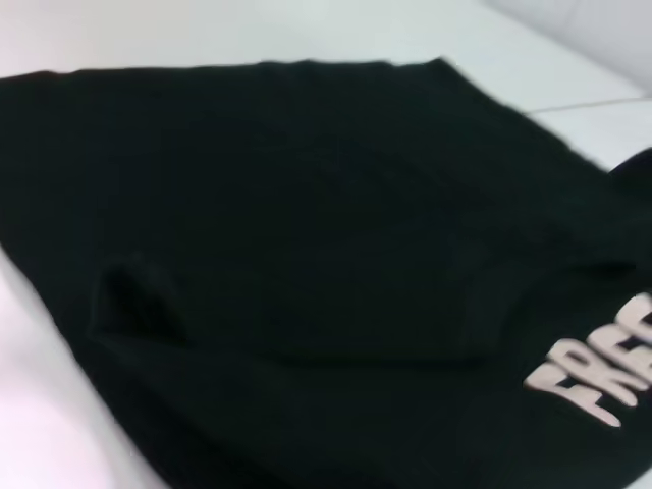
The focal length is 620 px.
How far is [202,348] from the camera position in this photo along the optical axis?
0.877 feet

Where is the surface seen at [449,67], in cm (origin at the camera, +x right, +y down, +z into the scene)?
(13.6, -18.8, 65.1)

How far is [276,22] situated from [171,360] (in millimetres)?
493

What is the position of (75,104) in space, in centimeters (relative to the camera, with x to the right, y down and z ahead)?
(-16.4, -9.6, 42.1)

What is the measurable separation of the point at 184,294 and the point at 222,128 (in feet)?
0.590

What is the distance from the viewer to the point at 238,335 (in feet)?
0.925

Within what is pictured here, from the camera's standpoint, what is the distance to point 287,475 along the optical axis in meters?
0.232

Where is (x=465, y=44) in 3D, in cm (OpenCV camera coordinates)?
(18.2, -25.5, 78.1)

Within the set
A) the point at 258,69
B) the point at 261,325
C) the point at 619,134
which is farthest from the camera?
the point at 619,134

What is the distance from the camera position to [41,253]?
12.11 inches

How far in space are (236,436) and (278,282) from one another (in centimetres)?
9.6

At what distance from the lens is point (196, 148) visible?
409 mm

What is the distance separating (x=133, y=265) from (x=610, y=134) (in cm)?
55.7

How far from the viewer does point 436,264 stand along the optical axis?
35.6 cm

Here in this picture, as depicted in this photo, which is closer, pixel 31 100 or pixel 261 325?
pixel 261 325

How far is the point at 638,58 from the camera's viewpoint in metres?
0.847

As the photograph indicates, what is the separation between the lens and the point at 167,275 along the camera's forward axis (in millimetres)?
300

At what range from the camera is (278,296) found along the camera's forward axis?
30.8cm

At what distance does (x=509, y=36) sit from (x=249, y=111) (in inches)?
21.24

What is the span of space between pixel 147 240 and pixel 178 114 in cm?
14.7

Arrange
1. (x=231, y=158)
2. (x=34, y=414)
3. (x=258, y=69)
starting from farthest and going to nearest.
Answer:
(x=258, y=69), (x=231, y=158), (x=34, y=414)

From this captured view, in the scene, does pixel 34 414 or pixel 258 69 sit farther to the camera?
pixel 258 69

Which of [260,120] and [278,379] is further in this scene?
[260,120]
